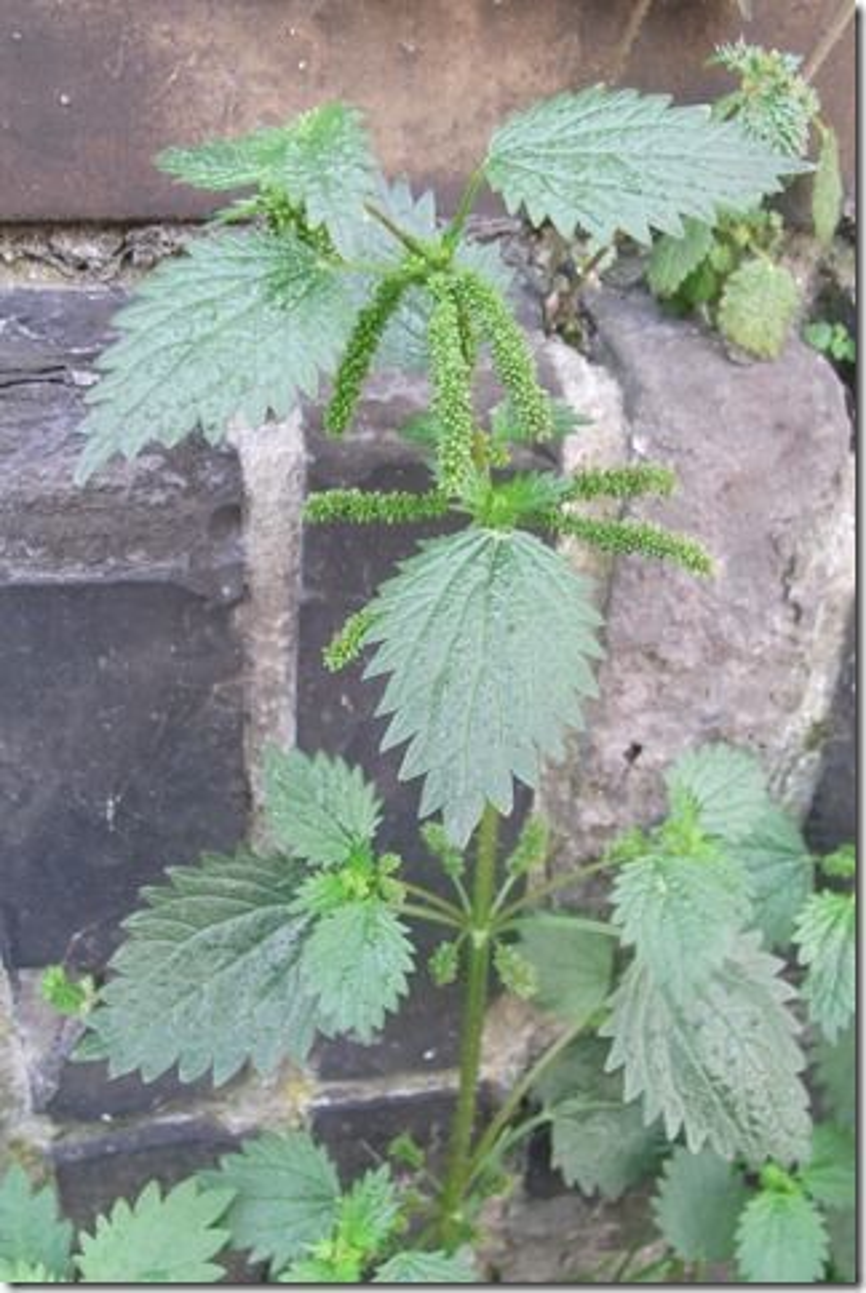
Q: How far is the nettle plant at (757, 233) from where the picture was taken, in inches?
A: 25.5in
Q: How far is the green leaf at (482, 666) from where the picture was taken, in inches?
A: 20.2in
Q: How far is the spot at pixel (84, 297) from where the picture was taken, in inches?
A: 23.8in
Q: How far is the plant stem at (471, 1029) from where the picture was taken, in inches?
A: 25.0in
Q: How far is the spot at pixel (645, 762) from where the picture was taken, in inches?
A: 26.5in
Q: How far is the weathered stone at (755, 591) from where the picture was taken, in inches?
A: 25.6in
